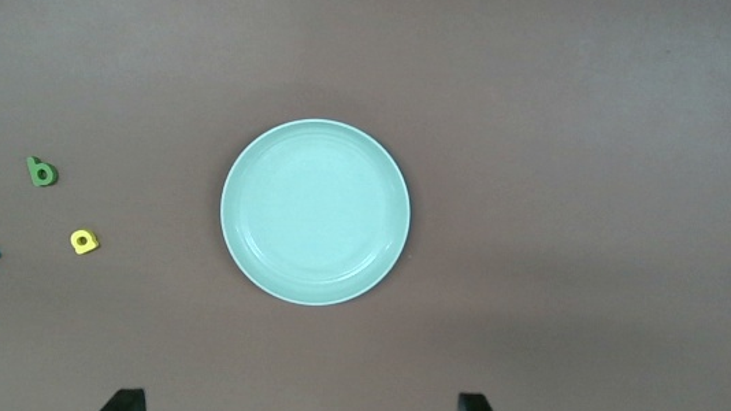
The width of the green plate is 20.1 cm.
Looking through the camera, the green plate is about 57.9 cm away.
